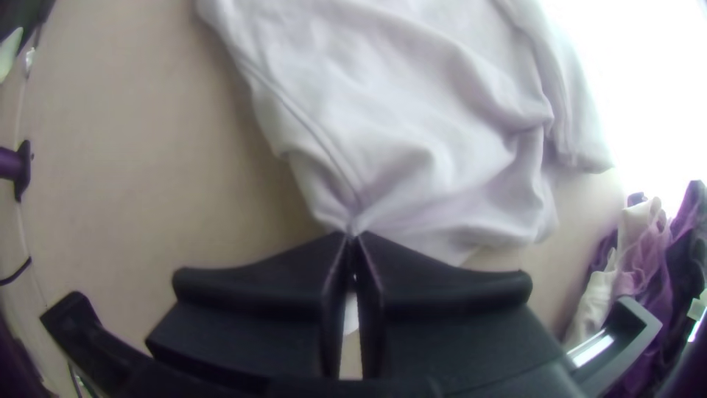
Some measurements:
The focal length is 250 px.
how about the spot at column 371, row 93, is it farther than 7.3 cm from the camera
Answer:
yep
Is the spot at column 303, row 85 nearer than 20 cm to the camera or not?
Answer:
yep
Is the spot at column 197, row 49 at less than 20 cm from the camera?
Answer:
yep
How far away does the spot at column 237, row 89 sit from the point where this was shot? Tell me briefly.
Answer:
12.8 cm or so.
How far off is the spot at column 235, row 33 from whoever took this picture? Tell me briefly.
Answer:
It's roughly 12.2 cm from the lens.
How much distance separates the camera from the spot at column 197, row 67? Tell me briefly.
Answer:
It's roughly 12.5 cm from the lens.
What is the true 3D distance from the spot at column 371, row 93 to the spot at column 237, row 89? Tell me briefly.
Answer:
Straight line: 7.6 cm.
